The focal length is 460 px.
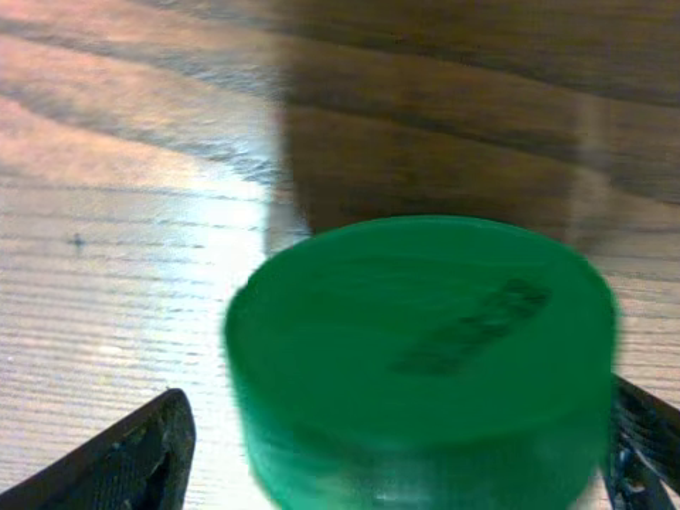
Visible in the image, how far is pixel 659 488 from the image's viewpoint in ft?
0.248

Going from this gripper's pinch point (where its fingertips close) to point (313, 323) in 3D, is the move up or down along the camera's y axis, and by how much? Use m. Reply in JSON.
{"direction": "up", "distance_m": 0.020}

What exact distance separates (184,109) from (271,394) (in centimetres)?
6.5

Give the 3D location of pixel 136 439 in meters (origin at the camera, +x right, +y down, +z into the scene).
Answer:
(-0.033, 0.030, 0.079)

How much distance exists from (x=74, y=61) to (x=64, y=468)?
83mm

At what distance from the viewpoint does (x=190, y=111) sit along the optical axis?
0.347 feet

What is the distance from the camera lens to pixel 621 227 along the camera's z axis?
102 mm

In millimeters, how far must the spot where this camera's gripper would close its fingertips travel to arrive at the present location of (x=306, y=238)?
47

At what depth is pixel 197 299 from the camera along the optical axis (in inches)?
5.10

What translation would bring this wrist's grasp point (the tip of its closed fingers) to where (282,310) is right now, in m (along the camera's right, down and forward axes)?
(-0.020, -0.023, 0.004)

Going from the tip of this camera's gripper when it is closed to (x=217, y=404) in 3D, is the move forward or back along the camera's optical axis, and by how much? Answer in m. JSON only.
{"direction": "forward", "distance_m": 0.053}

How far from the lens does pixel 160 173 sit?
114 millimetres

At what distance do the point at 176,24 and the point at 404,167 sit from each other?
56 mm

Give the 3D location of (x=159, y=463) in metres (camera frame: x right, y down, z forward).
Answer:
(-0.032, 0.037, 0.085)

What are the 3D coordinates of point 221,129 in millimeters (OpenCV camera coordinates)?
(-26, -28, 107)

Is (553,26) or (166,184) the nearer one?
(553,26)

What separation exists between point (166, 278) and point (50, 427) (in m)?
0.081

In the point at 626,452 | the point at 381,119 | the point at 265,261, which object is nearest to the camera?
the point at 626,452

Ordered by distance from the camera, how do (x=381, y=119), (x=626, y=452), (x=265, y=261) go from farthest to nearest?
(x=265, y=261)
(x=381, y=119)
(x=626, y=452)

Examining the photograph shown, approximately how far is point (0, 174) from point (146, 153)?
0.040 m

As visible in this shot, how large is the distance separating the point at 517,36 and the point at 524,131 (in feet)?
0.063

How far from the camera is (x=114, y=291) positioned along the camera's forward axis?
133 millimetres

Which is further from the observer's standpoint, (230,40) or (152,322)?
(152,322)

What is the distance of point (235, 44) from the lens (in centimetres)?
9.8

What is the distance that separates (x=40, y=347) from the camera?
14.7cm

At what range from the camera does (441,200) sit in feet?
0.348

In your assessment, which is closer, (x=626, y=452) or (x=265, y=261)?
(x=626, y=452)
